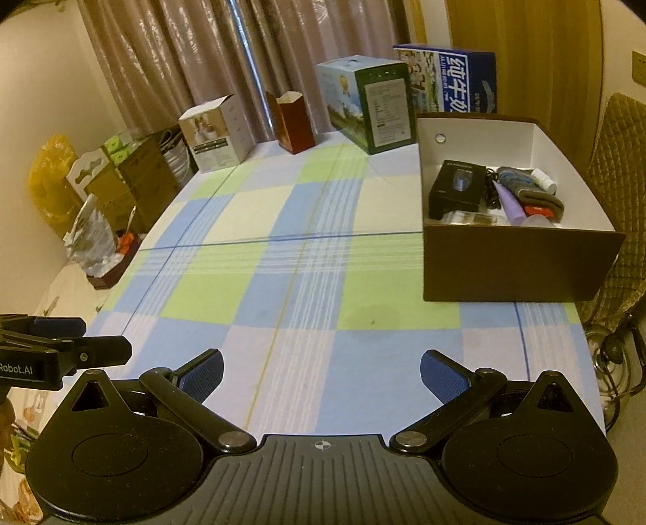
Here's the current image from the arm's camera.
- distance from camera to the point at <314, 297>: 16 inches
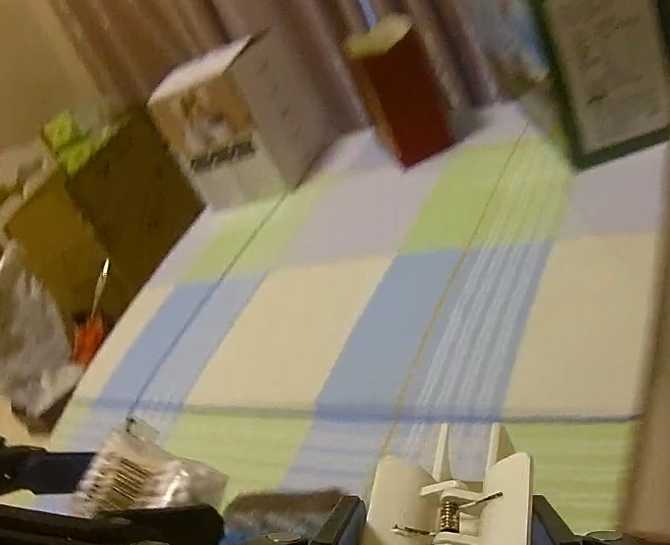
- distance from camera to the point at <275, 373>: 20 inches
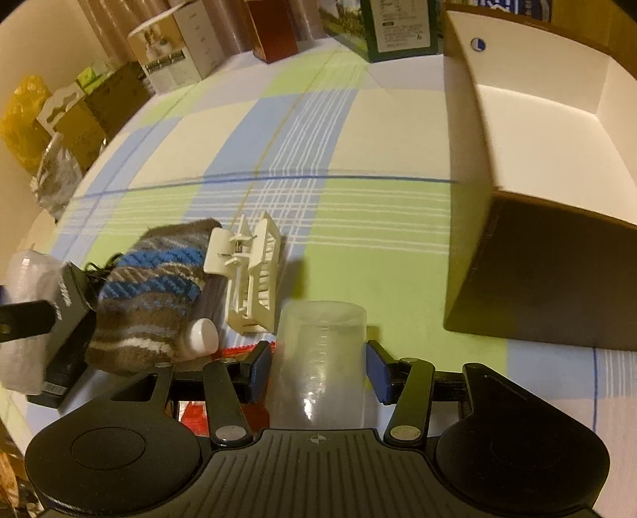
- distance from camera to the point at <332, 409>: 5 inches
